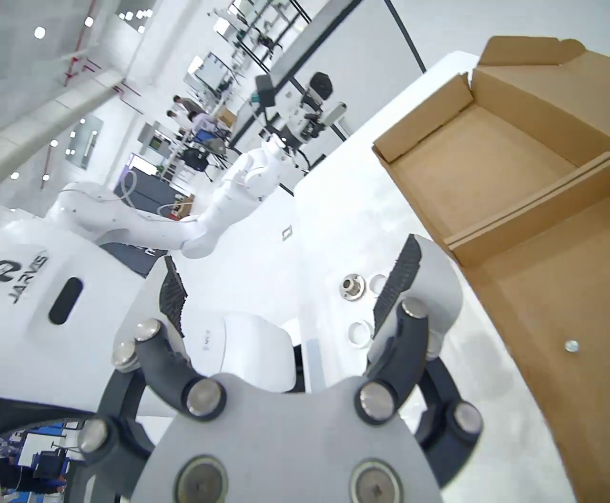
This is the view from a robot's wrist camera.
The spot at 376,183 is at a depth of 54.8 cm.
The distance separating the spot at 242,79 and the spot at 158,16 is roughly 211.4 cm.
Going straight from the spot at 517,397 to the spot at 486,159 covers 36.0 cm.
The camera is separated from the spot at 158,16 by 425.6 cm.
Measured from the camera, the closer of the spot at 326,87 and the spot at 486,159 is the spot at 486,159.
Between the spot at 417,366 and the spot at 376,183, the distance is 54.4 cm.
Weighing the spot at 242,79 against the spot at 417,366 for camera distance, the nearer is the spot at 417,366.
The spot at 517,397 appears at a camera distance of 22.9 cm.
